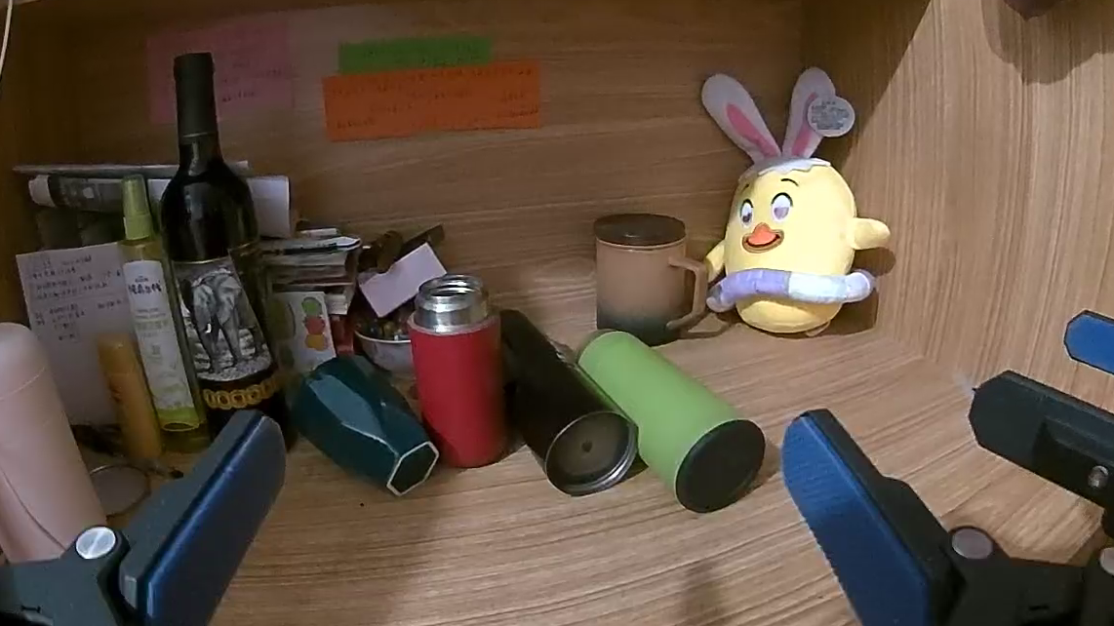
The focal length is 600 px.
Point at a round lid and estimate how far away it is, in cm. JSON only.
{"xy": [618, 228], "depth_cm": 57.3}
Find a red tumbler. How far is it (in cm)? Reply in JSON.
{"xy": [456, 330], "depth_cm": 37.5}
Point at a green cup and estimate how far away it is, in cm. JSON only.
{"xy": [694, 440], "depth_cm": 32.6}
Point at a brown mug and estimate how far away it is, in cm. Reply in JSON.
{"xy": [645, 294], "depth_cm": 56.4}
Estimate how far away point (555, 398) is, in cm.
38.4
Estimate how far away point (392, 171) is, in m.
0.570
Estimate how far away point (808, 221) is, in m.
0.533
